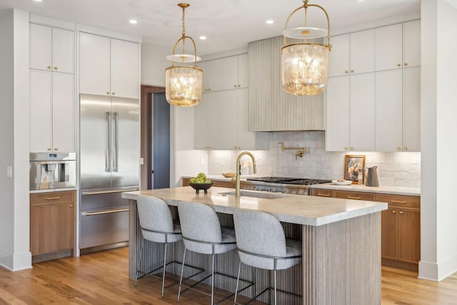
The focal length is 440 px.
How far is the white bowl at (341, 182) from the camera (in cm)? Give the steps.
Edge pixels: (331, 182), (352, 182)
Actual size ≈ 25.8 cm
Apparent size = 352 - 331 = 21 px
Distance from the camera = focal length × actual size / apparent size = 440 × 25.8 / 21 = 540.6 cm
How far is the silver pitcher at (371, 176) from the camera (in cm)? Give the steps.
Edge pixels: (372, 166), (372, 186)
Actual size ≈ 24.9 cm
Apparent size = 186 - 166 = 20 px
Distance from the camera = focal length × actual size / apparent size = 440 × 24.9 / 20 = 547.8 cm
